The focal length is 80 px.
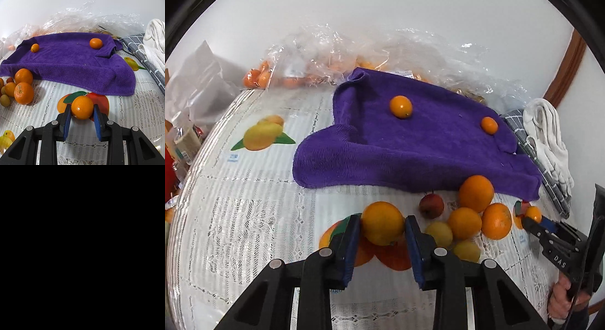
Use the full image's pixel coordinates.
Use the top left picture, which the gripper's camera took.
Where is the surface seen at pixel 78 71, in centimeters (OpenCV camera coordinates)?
(-0.6, -1.9, 13.8)

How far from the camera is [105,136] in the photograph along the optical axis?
0.203 ft

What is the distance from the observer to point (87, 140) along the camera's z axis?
0.094 meters

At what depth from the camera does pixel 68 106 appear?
10.9cm

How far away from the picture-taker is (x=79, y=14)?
0.275 metres

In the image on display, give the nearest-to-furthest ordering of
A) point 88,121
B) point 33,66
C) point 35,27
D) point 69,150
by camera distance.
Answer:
point 69,150 < point 88,121 < point 33,66 < point 35,27

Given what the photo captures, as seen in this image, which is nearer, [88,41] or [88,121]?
[88,121]

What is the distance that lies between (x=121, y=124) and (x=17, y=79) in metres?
0.203

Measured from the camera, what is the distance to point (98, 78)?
0.434ft

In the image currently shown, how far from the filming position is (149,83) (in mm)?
153

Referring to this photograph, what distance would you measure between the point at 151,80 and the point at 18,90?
0.930 ft

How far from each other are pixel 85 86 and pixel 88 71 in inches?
1.14

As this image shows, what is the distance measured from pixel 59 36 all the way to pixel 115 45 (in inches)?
8.33

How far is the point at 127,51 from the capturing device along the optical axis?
0.830 ft

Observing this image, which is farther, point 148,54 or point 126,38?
point 126,38

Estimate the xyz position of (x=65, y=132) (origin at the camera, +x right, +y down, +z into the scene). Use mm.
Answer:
(-16, 46, 67)

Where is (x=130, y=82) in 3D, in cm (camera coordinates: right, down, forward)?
(8.3, -0.1, 13.2)

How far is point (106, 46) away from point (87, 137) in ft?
0.778

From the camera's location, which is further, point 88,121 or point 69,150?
point 88,121

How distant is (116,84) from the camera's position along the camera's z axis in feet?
0.431

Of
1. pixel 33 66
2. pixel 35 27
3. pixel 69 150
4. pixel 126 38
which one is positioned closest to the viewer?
pixel 69 150

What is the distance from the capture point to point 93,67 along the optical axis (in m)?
0.132

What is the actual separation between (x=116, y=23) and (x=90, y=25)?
0.331ft
